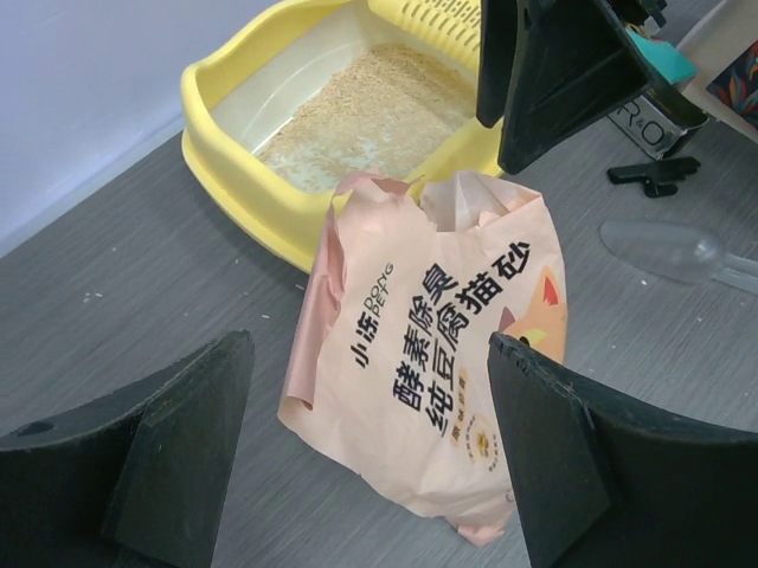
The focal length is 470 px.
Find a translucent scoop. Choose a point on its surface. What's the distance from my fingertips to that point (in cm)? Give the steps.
Where the fingertips would meet: pixel (369, 343), depth ≈ 14.9 cm
Translucent scoop: pixel (682, 253), depth ≈ 45.7 cm
Forward = object depth − fingertip depth = 45.7 − 14.9 = 30.8 cm
Right of the fingertips ≈ 30.4 cm
Down from the fingertips ≈ -5.1 cm
Distance = √(forward² + right² + down²) = √(30.8² + 30.4² + (-5.1)²) = 43.6 cm
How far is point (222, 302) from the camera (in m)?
0.483
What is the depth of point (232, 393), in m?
0.129
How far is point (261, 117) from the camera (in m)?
0.537
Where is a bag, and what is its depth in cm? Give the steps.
Location: (411, 286)
Edges: (381, 494), (479, 174)
Size in pixels = √((479 − 381)² + (494 − 174)²) = 335 px
Physical size ≈ 19.5 cm
Depth = focal length × physical size / size in pixels = 470 × 19.5 / 335 = 27.4 cm
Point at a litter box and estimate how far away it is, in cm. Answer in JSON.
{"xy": [243, 95], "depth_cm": 49.8}
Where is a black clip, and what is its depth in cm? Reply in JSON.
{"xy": [656, 176], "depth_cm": 51.0}
